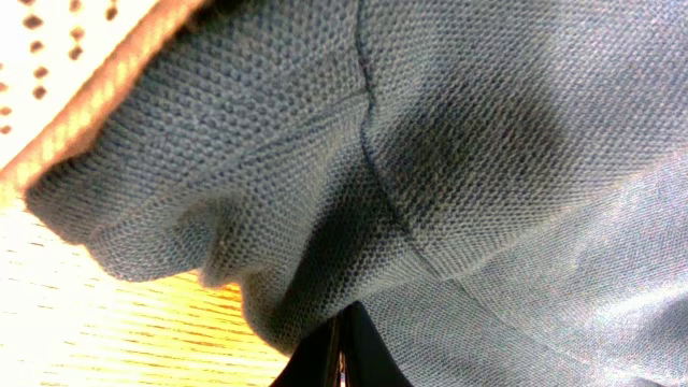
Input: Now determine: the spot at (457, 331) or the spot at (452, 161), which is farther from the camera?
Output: The spot at (457, 331)
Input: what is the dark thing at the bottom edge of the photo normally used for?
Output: gripping and picking things up
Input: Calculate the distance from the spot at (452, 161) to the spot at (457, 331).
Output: Around 6cm
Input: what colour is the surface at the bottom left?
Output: it's a yellowish, light wood colour.
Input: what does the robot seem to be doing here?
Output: it seems to be handling or folding a piece of cloth.
